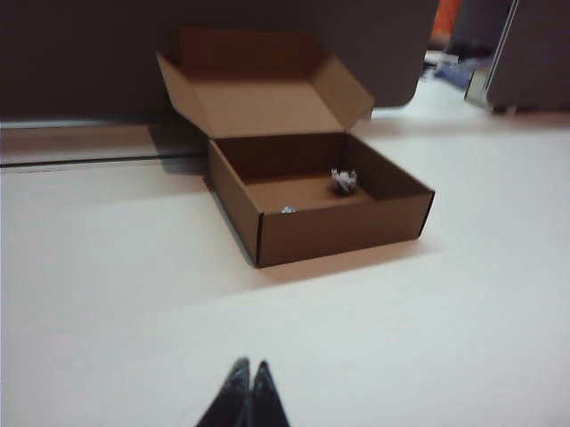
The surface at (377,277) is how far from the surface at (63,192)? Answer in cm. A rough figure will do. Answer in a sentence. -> The straight-line distance between the surface at (63,192) and the surface at (377,277) is 37 centimeters.
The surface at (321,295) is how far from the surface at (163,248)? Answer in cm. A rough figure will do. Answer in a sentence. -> The straight-line distance between the surface at (163,248) and the surface at (321,295) is 17 centimeters.
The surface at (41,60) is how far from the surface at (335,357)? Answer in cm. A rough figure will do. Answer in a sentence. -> The straight-line distance between the surface at (335,357) and the surface at (41,60) is 59 centimeters.
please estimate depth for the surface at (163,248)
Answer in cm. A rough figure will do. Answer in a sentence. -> The z-distance from the camera to the surface at (163,248) is 41 centimeters.
